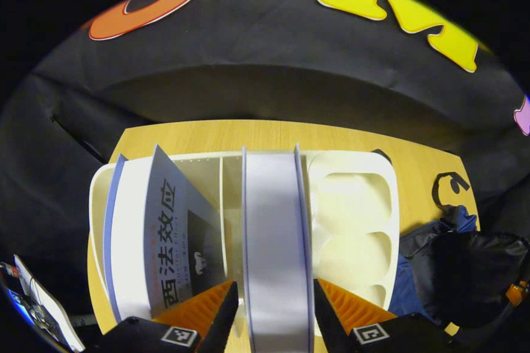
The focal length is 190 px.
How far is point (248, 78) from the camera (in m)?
0.29
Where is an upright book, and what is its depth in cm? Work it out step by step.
Pixel: (277, 255)
Edges: (244, 263), (310, 260)
Apparent size = sqrt((310 - 244)**2 + (263 - 260)**2) = 66 px
Physical size ~ 3.6 cm
Distance from the camera = focal length * physical size / apparent size = 190 * 3.6 / 66 = 10.4 cm
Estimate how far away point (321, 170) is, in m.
0.17
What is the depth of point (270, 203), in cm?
10.7
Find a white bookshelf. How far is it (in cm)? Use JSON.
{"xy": [356, 225], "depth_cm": 17.1}
